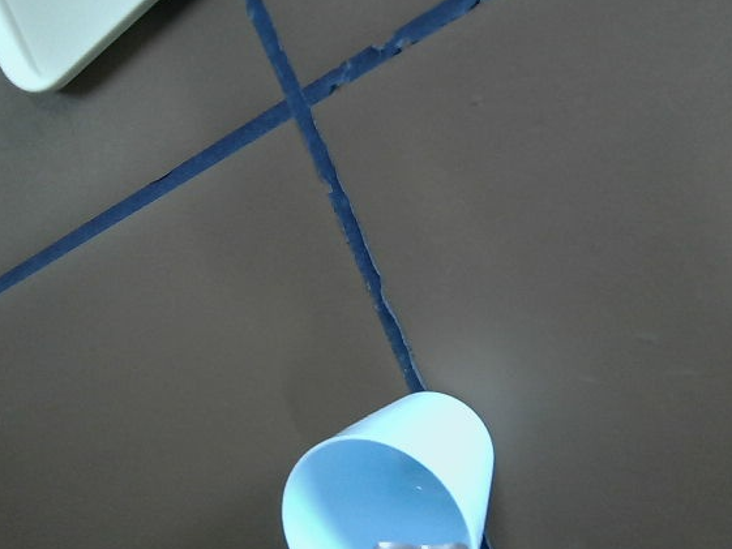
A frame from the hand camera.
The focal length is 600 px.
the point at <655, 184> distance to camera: 0.243 metres
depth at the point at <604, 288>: 0.256 metres
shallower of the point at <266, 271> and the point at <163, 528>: the point at <266, 271>
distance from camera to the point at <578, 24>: 0.246 metres
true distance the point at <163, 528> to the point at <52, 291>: 0.167 metres
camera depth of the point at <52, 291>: 0.388 metres
